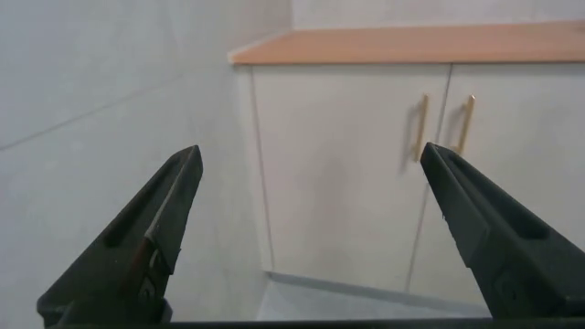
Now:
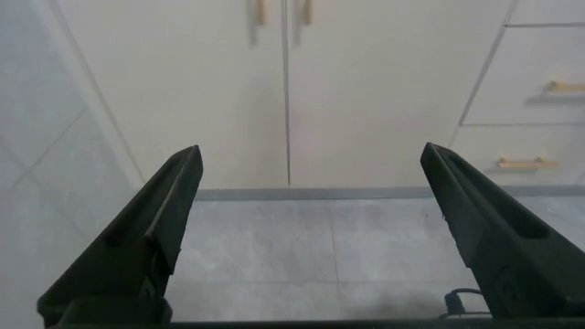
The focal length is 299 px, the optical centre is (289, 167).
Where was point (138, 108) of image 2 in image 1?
[291, 209]
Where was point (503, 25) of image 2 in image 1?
out of view
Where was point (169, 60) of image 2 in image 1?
[329, 179]
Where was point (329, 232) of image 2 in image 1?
out of view
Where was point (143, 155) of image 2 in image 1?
[280, 244]
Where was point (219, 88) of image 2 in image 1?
[363, 202]
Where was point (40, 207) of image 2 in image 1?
[219, 285]
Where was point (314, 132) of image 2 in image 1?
[439, 247]
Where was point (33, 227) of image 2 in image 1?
[213, 301]
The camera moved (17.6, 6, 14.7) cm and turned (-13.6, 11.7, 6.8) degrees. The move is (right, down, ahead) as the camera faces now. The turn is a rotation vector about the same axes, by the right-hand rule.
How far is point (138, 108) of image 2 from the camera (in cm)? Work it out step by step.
Same point in image 1: (291, 209)
Lens distortion: small
Corrected for the turn = (291, 209) rotated by (13.6, -11.7, -6.8) degrees = (230, 141)
Shift in x = 230 - 138 = 92 px
Pixels from centre = 230 - 289 = -59 px
Depth = (focal length * move right - pixels from centre * move ahead) / shift = (299 * 17.6 - (-59) * 14.7) / 92 = (5262.4 - (-867.3)) / 92 = 6129.7 / 92 = 66.6 cm
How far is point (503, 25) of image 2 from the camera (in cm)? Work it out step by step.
Same point in image 1: out of view, so can't triangulate
Depth ~ 54.6 cm
